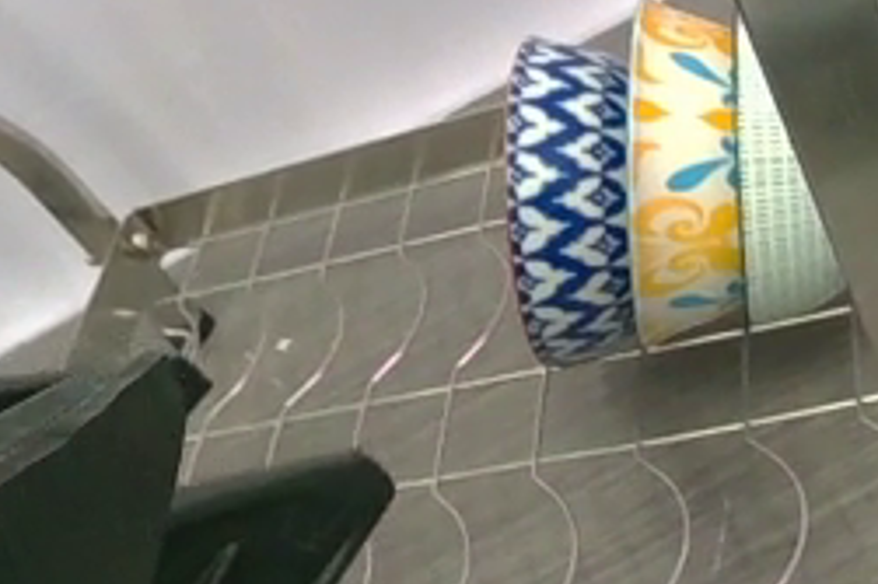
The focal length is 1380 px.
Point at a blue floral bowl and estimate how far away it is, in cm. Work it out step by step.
Pixel: (571, 92)
Edges: (565, 46), (574, 360)
Size in the image = √((574 - 565)² + (360 - 46)²) = 314 px
True size ≈ 10.6 cm
Distance = focal length × true size / size in the image = 1380 × 10.6 / 314 = 46.6 cm
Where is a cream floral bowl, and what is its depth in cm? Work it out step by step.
Pixel: (680, 57)
Edges: (676, 10), (691, 328)
Size in the image = √((691 - 676)² + (328 - 10)²) = 318 px
True size ≈ 10.3 cm
Distance = focal length × true size / size in the image = 1380 × 10.3 / 318 = 44.7 cm
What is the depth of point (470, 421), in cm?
55.9
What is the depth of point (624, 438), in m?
0.520
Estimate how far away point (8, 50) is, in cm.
67.1
